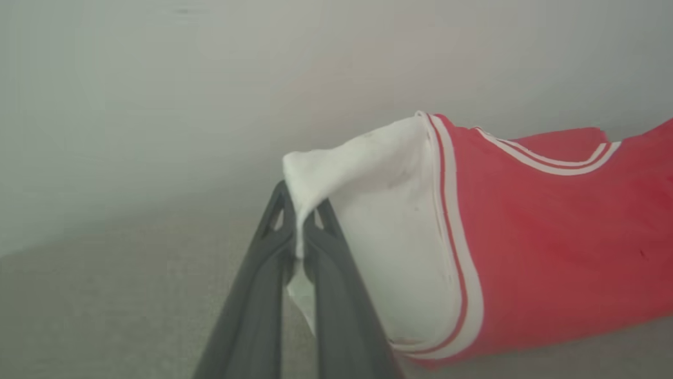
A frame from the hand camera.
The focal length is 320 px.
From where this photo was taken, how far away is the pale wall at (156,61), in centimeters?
Approx. 32.7 cm.

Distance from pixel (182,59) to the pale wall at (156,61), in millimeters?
Approx. 29 mm.

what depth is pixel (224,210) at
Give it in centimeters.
Approx. 47.1 cm.

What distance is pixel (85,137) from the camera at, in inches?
Approx. 14.4 in.

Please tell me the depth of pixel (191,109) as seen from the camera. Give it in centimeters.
Approx. 36.9 cm.

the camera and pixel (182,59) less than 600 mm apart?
Yes.

